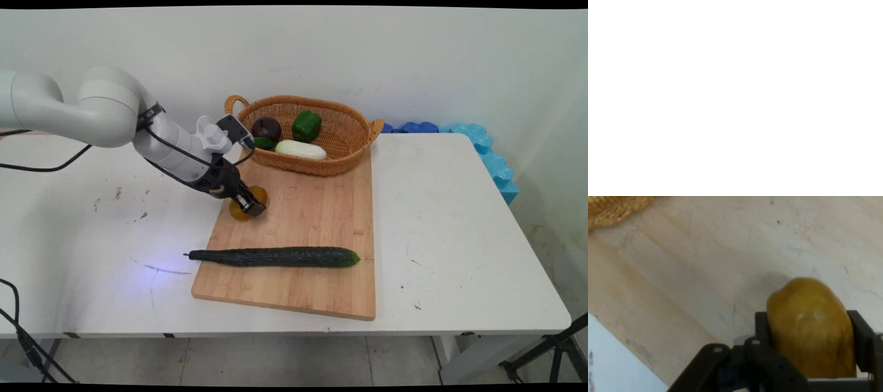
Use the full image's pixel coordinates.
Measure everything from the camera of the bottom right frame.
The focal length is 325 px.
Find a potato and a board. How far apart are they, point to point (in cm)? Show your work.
Potato: pixel (811, 326), depth ≈ 15.6 cm
Board: pixel (744, 259), depth ≈ 22.0 cm
Gap in the image plane ≈ 5.1 cm
Depth gap = 22.0 - 15.6 = 6.4 cm
Total distance = √(gap in the image plane² + depth gap²) = √(5.1² + 6.4²) = 8.2 cm
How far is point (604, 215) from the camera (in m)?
0.210
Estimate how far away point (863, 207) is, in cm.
22.7
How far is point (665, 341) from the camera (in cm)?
20.7
